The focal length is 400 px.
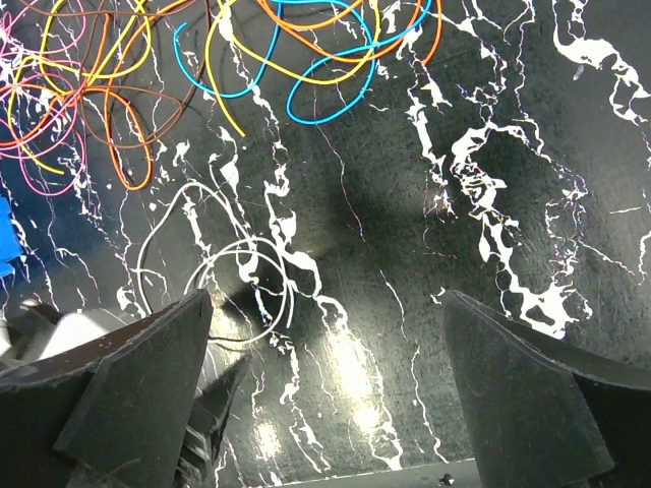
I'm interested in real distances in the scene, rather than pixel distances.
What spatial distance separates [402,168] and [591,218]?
0.118 m

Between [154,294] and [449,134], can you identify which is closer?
[449,134]

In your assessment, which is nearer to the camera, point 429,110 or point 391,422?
point 429,110

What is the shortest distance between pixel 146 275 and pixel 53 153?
5.70 inches

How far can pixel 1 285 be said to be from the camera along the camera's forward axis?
1.325 ft

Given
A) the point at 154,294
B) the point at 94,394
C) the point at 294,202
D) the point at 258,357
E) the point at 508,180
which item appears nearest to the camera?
the point at 94,394

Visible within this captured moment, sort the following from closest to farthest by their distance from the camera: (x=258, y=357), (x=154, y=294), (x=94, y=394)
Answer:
(x=94, y=394) → (x=258, y=357) → (x=154, y=294)

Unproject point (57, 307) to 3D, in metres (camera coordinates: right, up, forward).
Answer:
(-0.265, -0.058, 0.384)

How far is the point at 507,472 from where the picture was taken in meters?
0.095

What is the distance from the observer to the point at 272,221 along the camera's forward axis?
301 mm

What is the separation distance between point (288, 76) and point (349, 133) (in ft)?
0.201

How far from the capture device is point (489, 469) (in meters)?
0.105

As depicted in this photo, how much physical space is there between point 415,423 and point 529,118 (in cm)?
22.0

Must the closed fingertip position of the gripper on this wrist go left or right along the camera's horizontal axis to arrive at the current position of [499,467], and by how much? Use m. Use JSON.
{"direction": "right", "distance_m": 0.045}

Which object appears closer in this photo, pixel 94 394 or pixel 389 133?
pixel 94 394

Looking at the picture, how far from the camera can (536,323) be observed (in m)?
0.254

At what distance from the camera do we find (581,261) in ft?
0.794

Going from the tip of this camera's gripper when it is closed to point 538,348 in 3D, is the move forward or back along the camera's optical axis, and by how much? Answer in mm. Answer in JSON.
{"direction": "back", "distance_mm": 60}

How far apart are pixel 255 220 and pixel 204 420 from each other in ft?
0.516

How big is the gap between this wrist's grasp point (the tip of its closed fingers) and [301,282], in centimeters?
15.3

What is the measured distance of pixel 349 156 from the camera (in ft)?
0.908

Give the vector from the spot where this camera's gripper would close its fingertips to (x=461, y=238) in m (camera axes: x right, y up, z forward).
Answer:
(0.088, 0.026, 0.112)

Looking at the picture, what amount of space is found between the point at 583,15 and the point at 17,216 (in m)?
0.487

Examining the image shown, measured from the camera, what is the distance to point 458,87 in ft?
0.820

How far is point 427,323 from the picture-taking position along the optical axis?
0.276m

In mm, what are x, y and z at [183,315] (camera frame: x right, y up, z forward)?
(-44, -20, 121)

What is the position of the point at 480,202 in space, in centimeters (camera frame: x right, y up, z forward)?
(9.7, 2.9, 25.5)
